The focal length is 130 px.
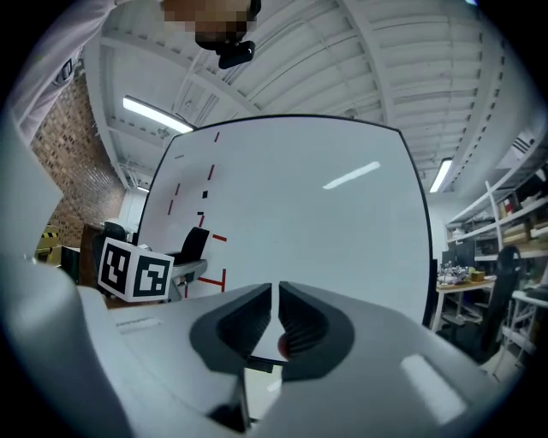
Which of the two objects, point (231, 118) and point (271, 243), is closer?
point (271, 243)

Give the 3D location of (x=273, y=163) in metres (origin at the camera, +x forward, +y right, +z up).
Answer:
(0.413, -0.006, 0.183)

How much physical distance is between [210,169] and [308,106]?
5.660 ft

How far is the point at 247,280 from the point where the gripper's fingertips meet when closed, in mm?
263

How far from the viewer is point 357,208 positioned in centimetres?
33.9

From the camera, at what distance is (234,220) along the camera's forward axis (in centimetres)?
38.2

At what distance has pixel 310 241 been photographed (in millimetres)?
336

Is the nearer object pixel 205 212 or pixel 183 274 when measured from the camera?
pixel 183 274

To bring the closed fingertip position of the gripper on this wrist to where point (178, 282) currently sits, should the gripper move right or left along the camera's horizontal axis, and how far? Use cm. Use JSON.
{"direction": "left", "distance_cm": 17.2}

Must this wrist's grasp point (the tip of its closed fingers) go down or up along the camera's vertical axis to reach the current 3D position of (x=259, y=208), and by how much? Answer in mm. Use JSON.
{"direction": "up", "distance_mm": 83}

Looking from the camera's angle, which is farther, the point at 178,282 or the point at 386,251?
the point at 386,251

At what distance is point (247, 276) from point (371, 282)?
0.341 metres

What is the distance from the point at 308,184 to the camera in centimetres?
37.7

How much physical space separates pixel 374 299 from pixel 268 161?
1.758 feet

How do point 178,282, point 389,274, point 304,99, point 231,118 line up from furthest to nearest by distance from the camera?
point 231,118
point 304,99
point 389,274
point 178,282

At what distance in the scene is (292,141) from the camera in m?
0.429

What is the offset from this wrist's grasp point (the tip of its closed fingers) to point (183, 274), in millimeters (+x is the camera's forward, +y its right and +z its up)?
(88, -159, -49)

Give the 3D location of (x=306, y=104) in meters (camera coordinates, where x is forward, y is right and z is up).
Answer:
(1.344, 0.412, 1.487)

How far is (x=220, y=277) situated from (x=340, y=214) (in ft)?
1.283

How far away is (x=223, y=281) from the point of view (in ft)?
1.113

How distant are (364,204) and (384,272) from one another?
206 mm

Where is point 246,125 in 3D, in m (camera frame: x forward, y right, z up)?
(0.490, -0.129, 0.409)

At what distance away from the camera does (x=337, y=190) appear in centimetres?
36.0

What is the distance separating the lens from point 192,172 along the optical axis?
464 mm

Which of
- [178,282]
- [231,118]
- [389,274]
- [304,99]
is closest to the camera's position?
[178,282]

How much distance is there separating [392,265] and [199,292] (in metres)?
0.586

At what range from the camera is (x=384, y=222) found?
317 millimetres
